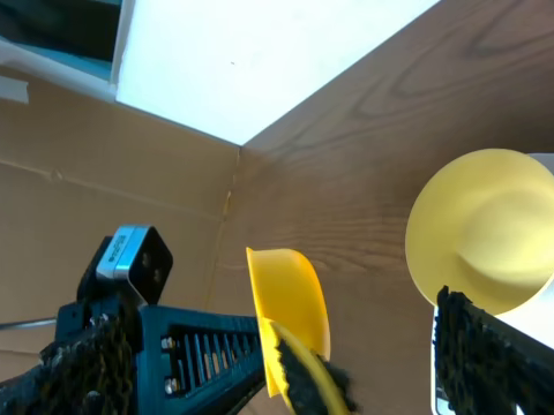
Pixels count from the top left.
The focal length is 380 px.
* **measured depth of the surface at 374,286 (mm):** 448
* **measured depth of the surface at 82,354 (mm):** 72
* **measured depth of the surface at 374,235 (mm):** 472
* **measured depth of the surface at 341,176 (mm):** 575
